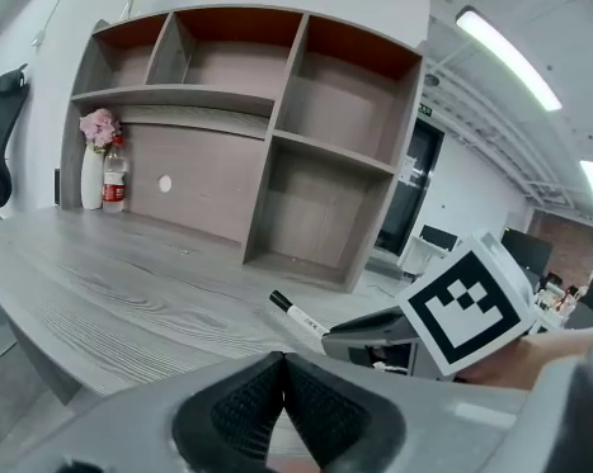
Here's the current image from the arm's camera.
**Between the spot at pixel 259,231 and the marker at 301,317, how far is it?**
Around 31.9 centimeters

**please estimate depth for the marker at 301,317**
Around 23.8 centimeters

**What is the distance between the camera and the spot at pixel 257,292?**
Around 31.6 centimeters

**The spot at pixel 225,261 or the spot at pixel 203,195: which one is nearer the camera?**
The spot at pixel 225,261

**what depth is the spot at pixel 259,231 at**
Around 51.2 centimeters

